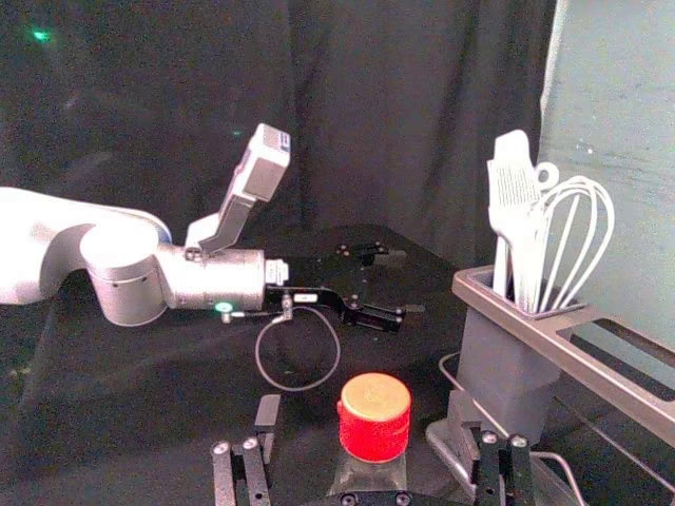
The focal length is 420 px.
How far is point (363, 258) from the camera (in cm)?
43.9
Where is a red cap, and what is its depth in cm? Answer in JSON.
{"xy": [374, 421], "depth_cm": 15.9}
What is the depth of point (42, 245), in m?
0.334
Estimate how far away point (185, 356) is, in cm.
46.7
